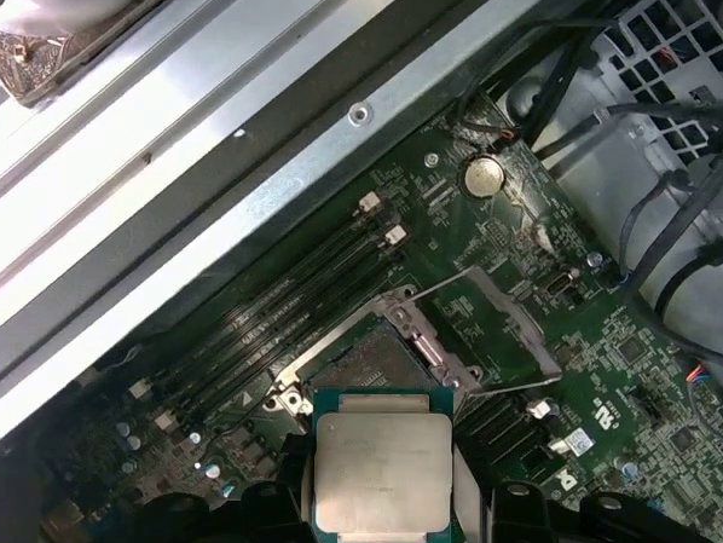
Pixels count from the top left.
Which of the open socket at (369, 362) or the cpu at (383, 461) is the shorter distance from the camera?
The cpu
Which is closer to the camera if you compare pixel (371, 120) and pixel (601, 78)?
Pixel (371, 120)
Estimate the camera's range to pixel (131, 230). Answer in inches.
3.9 in
